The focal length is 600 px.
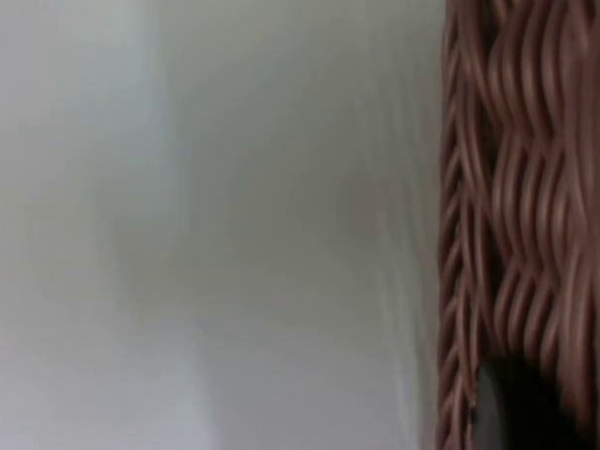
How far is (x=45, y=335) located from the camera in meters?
0.139

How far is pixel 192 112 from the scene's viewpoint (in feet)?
0.480

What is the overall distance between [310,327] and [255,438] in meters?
0.032

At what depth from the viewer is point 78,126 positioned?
137mm

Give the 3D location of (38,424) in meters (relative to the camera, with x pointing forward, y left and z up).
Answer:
(0.140, 0.060, -0.046)

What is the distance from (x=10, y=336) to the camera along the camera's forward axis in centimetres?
13.5

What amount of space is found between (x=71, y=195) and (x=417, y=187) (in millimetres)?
93

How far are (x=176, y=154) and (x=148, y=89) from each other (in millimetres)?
16

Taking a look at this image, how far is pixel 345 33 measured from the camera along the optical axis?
161 millimetres

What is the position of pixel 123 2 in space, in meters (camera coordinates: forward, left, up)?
(0.139, 0.040, 0.050)

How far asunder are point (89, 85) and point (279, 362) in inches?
3.23

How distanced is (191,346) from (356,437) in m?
0.054

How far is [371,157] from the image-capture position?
0.549ft

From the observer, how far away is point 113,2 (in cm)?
13.8

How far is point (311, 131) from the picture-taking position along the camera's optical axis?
157 millimetres

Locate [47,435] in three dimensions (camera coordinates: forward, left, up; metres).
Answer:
(0.141, 0.058, -0.049)

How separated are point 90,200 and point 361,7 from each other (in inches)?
3.39

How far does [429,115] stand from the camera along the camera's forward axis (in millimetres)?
174
